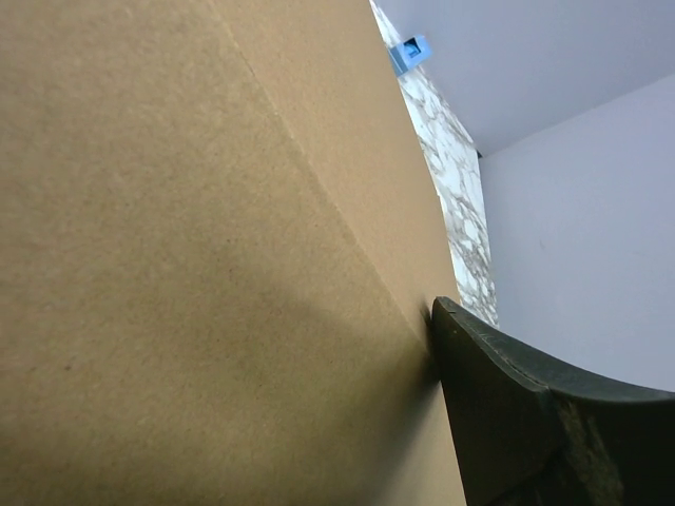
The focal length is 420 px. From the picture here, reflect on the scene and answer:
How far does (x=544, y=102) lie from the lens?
0.765 m

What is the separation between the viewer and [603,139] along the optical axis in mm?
718

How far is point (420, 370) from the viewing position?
0.106 meters

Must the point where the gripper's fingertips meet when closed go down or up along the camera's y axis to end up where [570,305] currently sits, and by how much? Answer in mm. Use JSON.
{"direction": "down", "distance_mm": 56}

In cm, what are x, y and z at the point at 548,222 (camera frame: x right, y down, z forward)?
(36.2, -5.6, 71.5)

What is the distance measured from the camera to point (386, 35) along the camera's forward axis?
635mm

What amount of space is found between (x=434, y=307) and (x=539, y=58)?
735 millimetres

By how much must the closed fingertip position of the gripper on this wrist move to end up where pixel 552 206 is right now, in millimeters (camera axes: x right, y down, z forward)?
(380, -106, 577)

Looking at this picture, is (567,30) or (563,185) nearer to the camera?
(567,30)

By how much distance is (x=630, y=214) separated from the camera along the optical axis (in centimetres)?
62.7

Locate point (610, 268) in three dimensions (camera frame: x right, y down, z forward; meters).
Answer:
(0.402, 0.020, 0.610)

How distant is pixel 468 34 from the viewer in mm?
676

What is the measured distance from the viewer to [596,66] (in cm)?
69.3

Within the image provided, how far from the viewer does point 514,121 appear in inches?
31.87

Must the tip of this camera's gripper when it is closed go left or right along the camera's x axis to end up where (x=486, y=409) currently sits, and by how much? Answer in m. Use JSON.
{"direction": "right", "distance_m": 0.029}

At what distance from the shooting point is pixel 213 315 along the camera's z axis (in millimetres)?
69

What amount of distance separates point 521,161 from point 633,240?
0.916 ft

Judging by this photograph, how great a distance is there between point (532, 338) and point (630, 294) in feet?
0.480

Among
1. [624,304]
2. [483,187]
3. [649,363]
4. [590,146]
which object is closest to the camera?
[649,363]

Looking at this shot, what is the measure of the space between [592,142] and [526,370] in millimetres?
805

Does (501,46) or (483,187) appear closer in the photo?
(501,46)

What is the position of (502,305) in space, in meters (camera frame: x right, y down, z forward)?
(0.274, 0.084, 0.696)

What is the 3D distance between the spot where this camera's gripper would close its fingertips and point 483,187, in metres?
0.786

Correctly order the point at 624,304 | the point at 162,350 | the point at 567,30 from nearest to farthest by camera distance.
the point at 162,350
the point at 624,304
the point at 567,30

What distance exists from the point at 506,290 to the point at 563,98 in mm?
373

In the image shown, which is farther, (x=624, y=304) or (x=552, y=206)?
(x=552, y=206)

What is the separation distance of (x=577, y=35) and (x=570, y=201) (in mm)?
265
